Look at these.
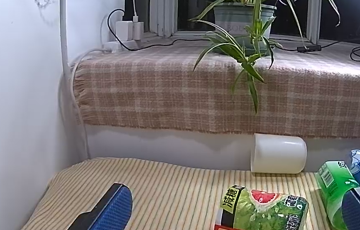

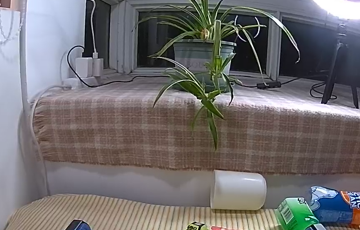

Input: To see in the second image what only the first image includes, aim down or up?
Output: Down.
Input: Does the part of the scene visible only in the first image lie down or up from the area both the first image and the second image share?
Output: Down.
